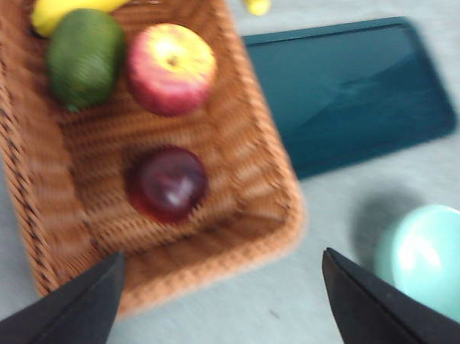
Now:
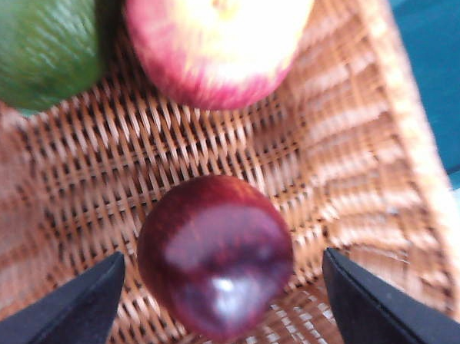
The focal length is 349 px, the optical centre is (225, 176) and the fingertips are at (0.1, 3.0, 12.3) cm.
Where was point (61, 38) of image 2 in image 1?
[95, 70]
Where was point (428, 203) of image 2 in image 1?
[276, 162]
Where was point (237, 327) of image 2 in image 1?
[180, 209]
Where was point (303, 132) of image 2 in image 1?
[218, 135]
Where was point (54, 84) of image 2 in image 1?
[88, 93]
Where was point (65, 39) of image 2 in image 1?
[97, 71]
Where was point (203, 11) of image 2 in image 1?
[163, 62]
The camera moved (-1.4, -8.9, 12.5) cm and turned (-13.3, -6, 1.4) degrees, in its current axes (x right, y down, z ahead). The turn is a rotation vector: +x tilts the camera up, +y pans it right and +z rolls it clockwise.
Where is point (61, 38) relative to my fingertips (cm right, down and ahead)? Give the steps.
Same point in image 1: (95, 70)
Lens distortion: small
With the camera's turn undone = (95, 70) rotated by (13.3, 6, -1.4) degrees = (121, -18)
Parallax in x = 121 - 61 = 60 px
Pixels from centre = 121 - 225 = -104 px
Depth = (focal length × move right - pixels from centre × move ahead) / parallax = (349 × (-1.4) - (-104) × 12.5) / 60 = (-488.6 - (-1300)) / 60 = 811.4 / 60 = 13.5 cm
Right of the camera = (x - centre x) × depth / focal length = (61 - 225) × 13.5 / 349 = -6.3 cm
Down from the camera = (y - centre y) × depth / focal length = (38 - 176) × 13.5 / 349 = -5.3 cm
Offset = (right, down, depth) - fingertips = (-6.3, -5.3, 13.5) - (0.1, 3.0, 12.3) = (-6.4, -8.3, 1.2) cm
Between the fingers? no
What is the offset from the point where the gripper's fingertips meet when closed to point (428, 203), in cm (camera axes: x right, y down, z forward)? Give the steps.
Same point in image 1: (276, 162)
Lens distortion: small
With the camera's turn undone = (276, 162) rotated by (13.3, 6, -1.4) degrees = (316, 75)
Parallax in y = 75 - 203 = -128 px
Pixels from centre = 75 - 176 = -101 px
Depth = (focal length × move down - pixels from centre × move ahead) / parallax = (349 × (-8.9) - (-101) × 12.5) / (-128) = (-3106.1 - (-1262.5)) / (-128) = -1843.6 / (-128) = 14.4 cm
Right of the camera = (x - centre x) × depth / focal length = (428 - 225) × 14.4 / 349 = 8.4 cm
Down from the camera = (y - centre y) × depth / focal length = (203 - 176) × 14.4 / 349 = 1.1 cm
Offset = (right, down, depth) - fingertips = (8.4, 1.1, 14.4) - (0.1, 3.0, 12.3) = (8.3, -1.9, 2.1) cm
Between the fingers? no
